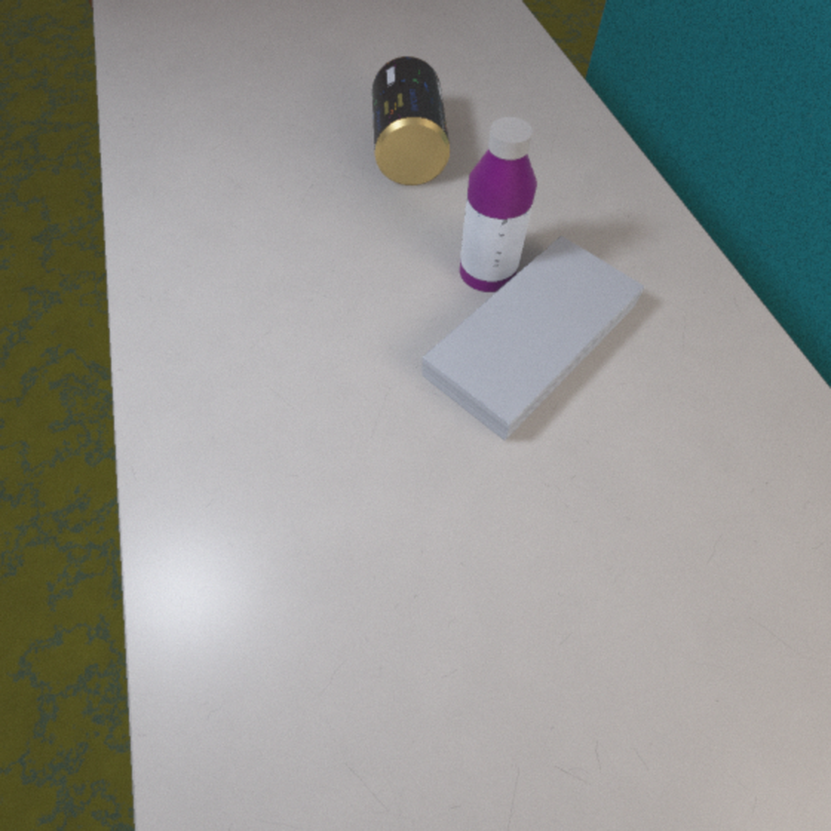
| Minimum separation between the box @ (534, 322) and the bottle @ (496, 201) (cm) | 0.9cm |
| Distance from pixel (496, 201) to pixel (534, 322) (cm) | 10.0cm |
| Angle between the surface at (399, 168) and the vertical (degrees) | 0 deg |
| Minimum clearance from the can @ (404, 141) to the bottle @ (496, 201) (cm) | 9.6cm |
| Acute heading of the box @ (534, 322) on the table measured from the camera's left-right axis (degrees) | 47 deg |
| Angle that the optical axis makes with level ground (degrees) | 61 deg |
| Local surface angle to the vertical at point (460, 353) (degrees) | 90 deg |
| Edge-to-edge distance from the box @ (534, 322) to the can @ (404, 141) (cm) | 14.3cm |
